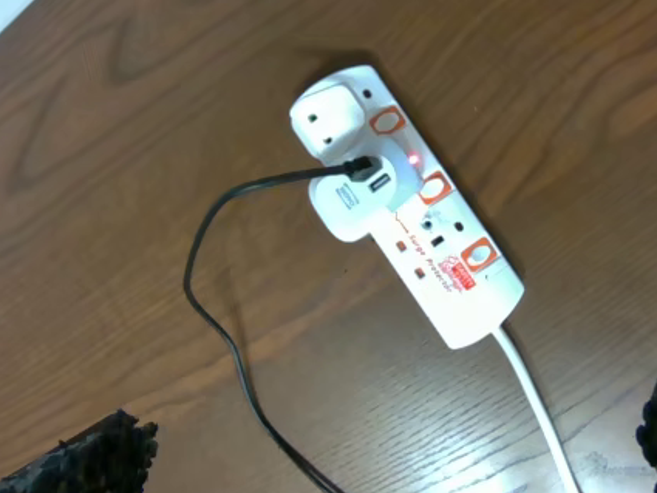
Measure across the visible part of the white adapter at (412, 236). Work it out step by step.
True size ≈ 20.6 cm
Opposite edges: (310, 89), (482, 338)
Size in pixels = sqrt((482 - 310)^2 + (338 - 89)^2) = 303 px
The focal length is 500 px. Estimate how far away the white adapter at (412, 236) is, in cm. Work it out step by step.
Distance from the camera = focal length * true size / size in pixels = 500 * 20.6 / 303 = 34.0 cm
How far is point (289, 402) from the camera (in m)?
0.40
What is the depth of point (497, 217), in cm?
35.5
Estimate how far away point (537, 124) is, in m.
0.34
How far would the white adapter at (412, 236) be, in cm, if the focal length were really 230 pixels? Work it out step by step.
Distance from the camera = focal length * true size / size in pixels = 230 * 20.6 / 303 = 15.6 cm
